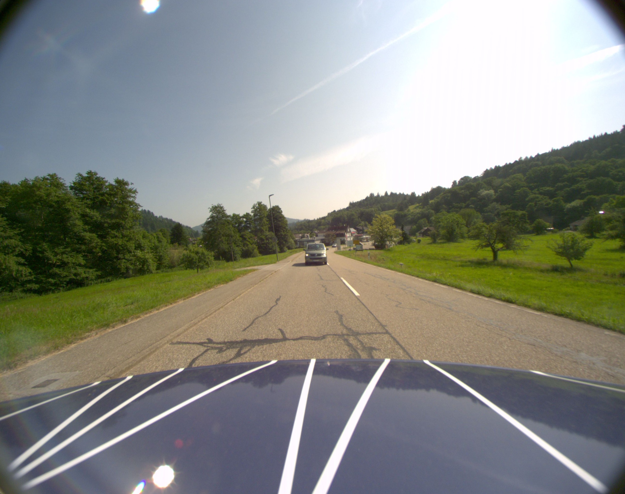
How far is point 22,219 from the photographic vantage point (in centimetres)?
3256

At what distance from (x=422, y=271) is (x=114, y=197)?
53.3 meters

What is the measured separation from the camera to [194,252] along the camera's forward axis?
1338 inches

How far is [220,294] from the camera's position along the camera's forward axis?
26.3ft

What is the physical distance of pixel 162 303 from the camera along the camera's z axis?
6.43 metres

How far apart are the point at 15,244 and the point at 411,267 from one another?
2237 inches

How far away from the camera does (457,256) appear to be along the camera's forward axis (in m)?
42.3

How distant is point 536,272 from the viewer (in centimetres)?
2650

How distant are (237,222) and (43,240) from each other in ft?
160

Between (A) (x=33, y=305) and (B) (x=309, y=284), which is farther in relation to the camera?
(A) (x=33, y=305)

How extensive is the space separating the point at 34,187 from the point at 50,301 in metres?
19.0

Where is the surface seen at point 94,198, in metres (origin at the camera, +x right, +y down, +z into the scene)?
(-41.14, -9.51, 41.12)

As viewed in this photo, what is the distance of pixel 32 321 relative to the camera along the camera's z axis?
18.4ft

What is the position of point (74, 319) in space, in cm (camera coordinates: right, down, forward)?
(-547, 159, 501)

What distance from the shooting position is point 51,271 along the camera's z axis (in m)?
32.1

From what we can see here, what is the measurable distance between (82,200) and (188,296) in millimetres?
44820

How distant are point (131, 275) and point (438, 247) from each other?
74.8m

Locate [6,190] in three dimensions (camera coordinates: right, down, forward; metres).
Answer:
(-45.83, -8.81, 32.70)

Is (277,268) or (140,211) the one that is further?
(140,211)

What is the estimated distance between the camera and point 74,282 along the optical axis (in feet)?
118

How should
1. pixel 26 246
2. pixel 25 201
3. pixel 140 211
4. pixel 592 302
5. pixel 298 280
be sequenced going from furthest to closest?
1. pixel 140 211
2. pixel 25 201
3. pixel 26 246
4. pixel 592 302
5. pixel 298 280

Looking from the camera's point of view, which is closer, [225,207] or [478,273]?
[478,273]

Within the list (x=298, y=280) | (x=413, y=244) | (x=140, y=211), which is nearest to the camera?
(x=298, y=280)
